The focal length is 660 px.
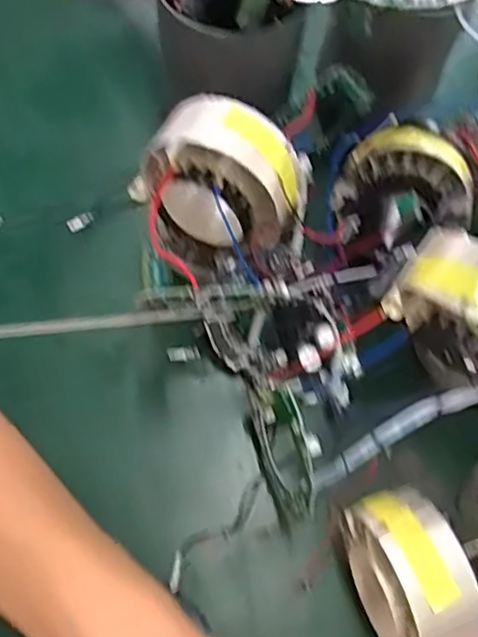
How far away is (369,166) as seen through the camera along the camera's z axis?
32.5cm

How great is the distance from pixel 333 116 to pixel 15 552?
0.904ft

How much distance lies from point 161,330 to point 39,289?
2.94 inches

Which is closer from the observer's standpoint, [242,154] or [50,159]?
[242,154]

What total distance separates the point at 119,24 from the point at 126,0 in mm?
21

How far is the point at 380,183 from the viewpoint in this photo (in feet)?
1.06

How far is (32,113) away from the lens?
40.7 centimetres

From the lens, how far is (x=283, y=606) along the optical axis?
288 mm

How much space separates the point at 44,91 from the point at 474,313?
1.012ft

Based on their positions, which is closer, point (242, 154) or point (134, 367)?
point (242, 154)

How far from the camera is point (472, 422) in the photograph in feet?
1.09

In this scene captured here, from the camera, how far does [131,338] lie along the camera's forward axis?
13.55 inches

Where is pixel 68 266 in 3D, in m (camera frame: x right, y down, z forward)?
(-0.094, -0.029, 0.361)

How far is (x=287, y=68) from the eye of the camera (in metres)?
0.33

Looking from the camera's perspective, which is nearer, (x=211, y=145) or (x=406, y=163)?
(x=211, y=145)

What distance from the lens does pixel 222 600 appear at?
0.29 meters

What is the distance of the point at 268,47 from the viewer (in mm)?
320

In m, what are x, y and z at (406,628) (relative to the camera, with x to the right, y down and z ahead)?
(0.062, 0.114, 0.242)

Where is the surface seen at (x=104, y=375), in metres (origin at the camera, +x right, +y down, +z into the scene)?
(-0.070, 0.029, 0.342)

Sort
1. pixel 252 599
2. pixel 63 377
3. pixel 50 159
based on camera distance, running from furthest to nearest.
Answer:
pixel 50 159 → pixel 63 377 → pixel 252 599

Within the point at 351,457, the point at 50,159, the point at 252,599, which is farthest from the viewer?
the point at 50,159

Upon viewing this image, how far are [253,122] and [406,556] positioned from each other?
0.18 meters

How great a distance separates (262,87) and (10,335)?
0.18 meters
